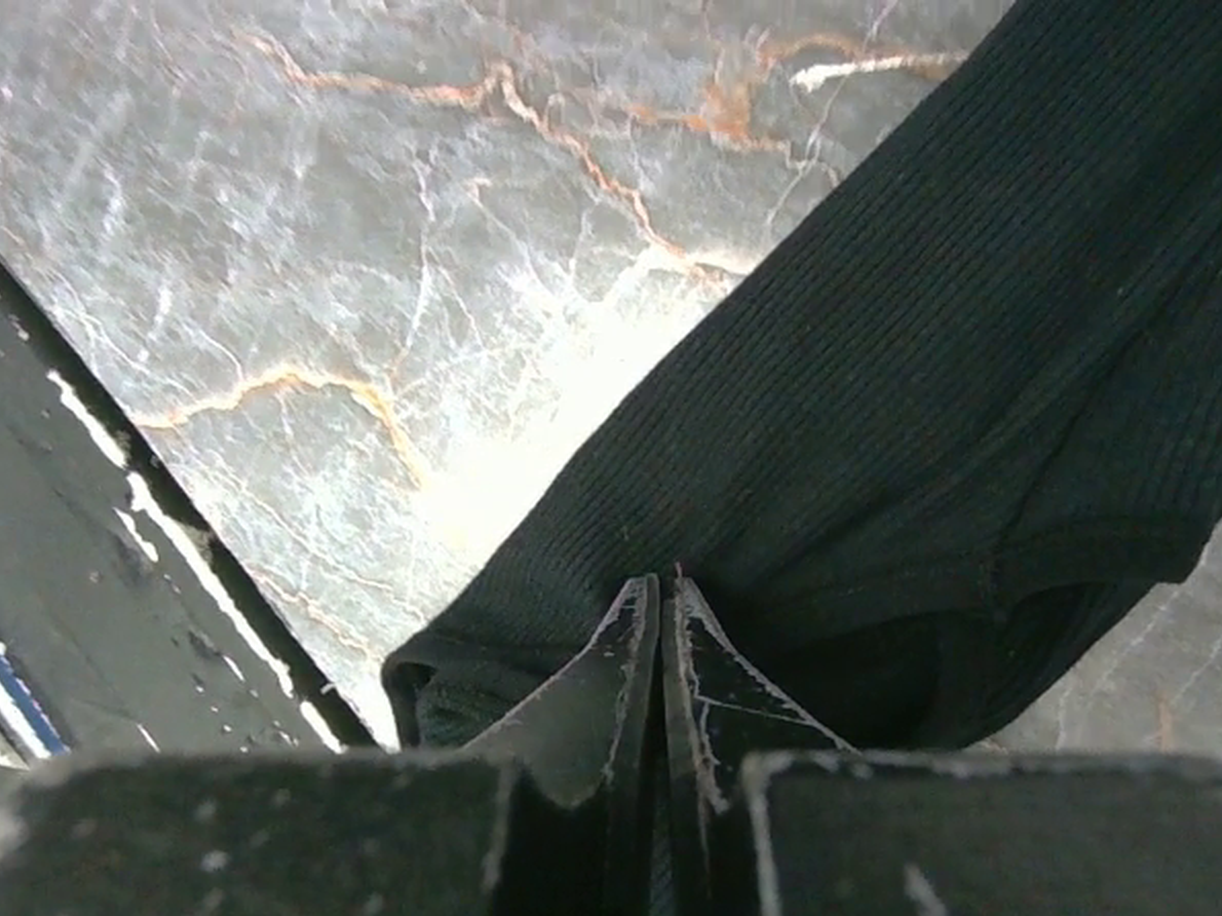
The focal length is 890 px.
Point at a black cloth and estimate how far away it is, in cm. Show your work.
Location: (1196, 196)
Edges: (818, 207), (1175, 579)
Size in pixels = √((1175 − 818)² + (579 − 207)²) = 516 px
Physical size ≈ 7.7 cm
Depth = focal length × physical size / size in pixels = 890 × 7.7 / 516 = 13.3 cm
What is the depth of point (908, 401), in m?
0.134
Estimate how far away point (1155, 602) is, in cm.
13.9
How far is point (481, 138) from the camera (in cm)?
17.0
